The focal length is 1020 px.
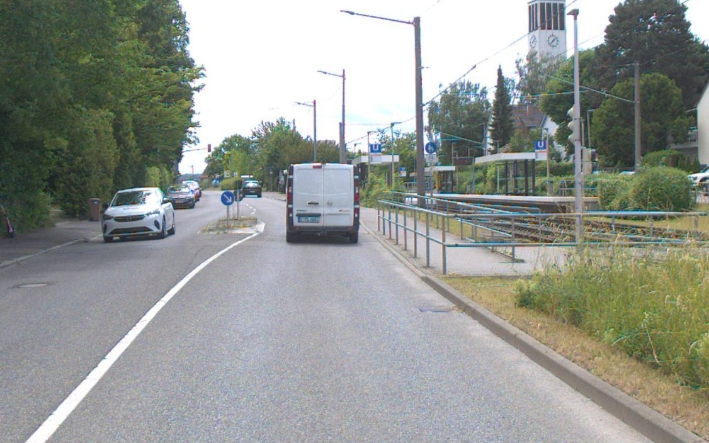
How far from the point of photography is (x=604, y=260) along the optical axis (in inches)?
423

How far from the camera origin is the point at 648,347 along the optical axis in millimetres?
8281

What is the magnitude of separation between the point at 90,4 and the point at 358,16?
79.5 feet

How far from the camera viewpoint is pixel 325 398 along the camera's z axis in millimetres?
7427

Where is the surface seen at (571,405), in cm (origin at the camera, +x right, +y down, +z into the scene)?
(152, 123, 724)

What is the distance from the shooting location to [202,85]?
68.2 m

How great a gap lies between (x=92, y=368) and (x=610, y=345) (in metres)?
4.33

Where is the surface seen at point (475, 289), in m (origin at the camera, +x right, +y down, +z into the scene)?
(1.62, 0.87, 13.75)

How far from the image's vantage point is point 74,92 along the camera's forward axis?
2975cm

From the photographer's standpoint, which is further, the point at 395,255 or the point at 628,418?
the point at 395,255

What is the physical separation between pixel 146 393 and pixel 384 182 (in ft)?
170

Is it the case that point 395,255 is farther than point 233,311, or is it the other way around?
point 395,255

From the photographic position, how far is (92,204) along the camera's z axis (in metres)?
43.6

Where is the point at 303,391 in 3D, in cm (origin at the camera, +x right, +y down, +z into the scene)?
(-37, 119, 748)

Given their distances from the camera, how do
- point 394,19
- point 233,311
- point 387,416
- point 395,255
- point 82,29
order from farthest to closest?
1. point 394,19
2. point 82,29
3. point 395,255
4. point 233,311
5. point 387,416

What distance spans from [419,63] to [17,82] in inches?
967

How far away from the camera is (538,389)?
782 cm

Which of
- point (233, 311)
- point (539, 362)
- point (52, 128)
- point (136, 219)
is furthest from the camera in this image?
point (52, 128)

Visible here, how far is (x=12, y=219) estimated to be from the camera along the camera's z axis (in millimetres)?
30508

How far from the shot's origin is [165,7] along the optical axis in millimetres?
50155

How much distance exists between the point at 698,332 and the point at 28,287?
10893 millimetres

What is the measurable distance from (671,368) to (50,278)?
37.9ft

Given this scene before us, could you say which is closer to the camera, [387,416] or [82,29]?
[387,416]
